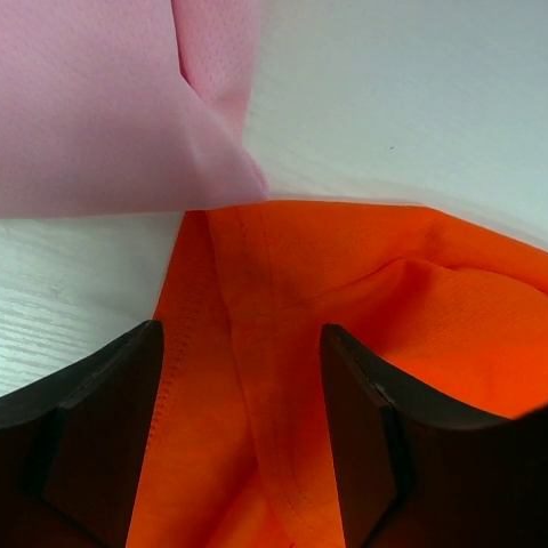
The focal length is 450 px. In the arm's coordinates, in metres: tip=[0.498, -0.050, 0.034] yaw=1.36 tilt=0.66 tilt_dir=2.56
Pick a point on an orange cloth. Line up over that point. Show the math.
Orange cloth: pixel (502, 324)
Where the gripper would land: (237, 329)
Error right in the image ≈ 0.099 m
Error up in the image ≈ -0.003 m
Image right, in the arm's axes = (cos(yaw), sin(yaw)) = (cos(1.36), sin(1.36)) = (0.209, 0.978)
Image up, in the arm's axes = (-sin(yaw), cos(yaw)) = (-0.978, 0.209)
Move = error right · image right + error up · image up = 0.099 · (0.209, 0.978) + (-0.003) · (-0.978, 0.209) = (0.024, 0.096) m
New position = tip + move = (0.498, -0.050) + (0.024, 0.096) = (0.522, 0.046) m
Length of the move = √(0.024² + 0.096²) = 0.099 m
Lined up before the move (within 0.02 m)? 0.099 ≥ 0.02, so no
